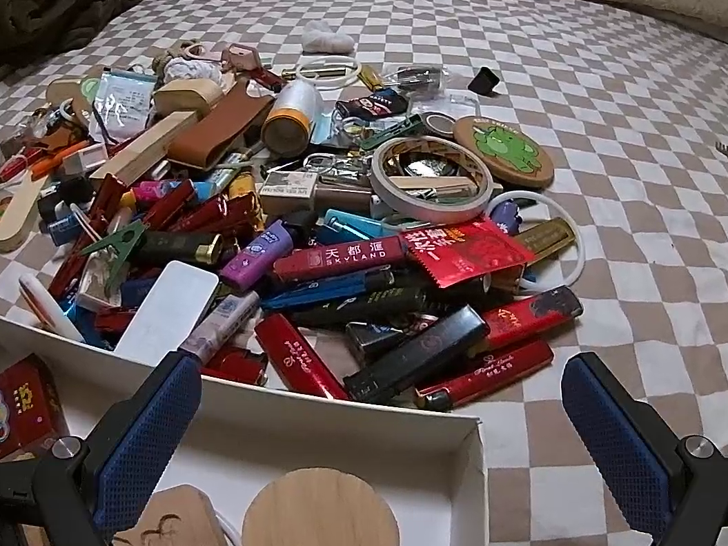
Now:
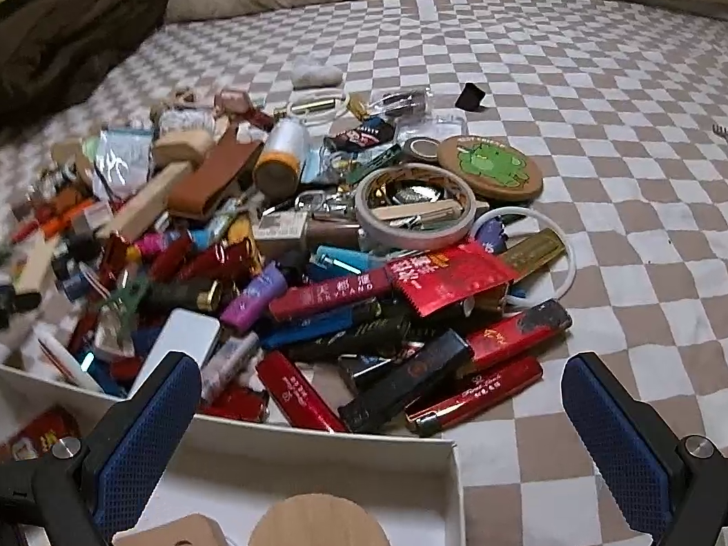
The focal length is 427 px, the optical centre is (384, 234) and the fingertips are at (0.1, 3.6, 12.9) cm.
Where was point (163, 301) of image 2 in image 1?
[158, 251]
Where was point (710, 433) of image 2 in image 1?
[708, 433]
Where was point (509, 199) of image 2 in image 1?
[523, 183]
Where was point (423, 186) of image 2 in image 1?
[437, 160]
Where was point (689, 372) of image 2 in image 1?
[689, 371]
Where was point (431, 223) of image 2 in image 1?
[446, 197]
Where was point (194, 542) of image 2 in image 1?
[183, 516]
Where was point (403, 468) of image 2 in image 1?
[413, 445]
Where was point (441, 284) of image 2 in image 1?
[459, 258]
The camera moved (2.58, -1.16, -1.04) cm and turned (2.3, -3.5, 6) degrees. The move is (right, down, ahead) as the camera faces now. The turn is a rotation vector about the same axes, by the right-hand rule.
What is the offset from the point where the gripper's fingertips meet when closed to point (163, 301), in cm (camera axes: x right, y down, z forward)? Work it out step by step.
Same point in image 1: (158, 251)
Lens distortion: too large to triangulate
Depth ≈ 27.3 cm
Right of the camera ≈ -15.7 cm
Down from the camera ≈ 4.8 cm
Offset = (right, down, depth) - fingertips = (-15.7, 4.8, 27.3) - (0.1, 3.6, 12.9) = (-15.8, 1.2, 14.4) cm
If I closed now, would that point be between the fingertips? no
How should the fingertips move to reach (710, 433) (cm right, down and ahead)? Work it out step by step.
Same point in image 1: (708, 433)
Lens distortion: too large to triangulate
Depth ≈ 17.1 cm
Right of the camera ≈ 18.7 cm
Down from the camera ≈ 11.5 cm
Offset = (right, down, depth) - fingertips = (18.7, 11.5, 17.1) - (0.1, 3.6, 12.9) = (18.6, 7.9, 4.2) cm
If I closed now, would that point be between the fingertips? no
